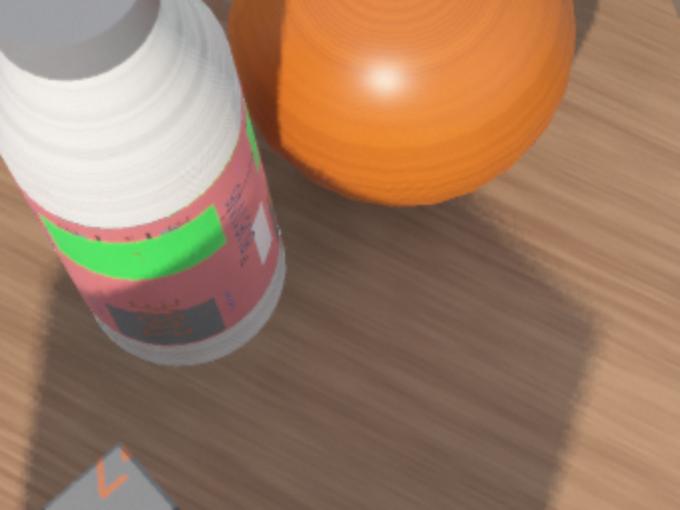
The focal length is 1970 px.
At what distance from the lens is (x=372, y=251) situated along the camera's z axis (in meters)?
0.454

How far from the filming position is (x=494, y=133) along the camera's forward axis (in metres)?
0.411

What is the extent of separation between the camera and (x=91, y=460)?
441 millimetres

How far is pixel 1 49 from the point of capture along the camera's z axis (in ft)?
1.072
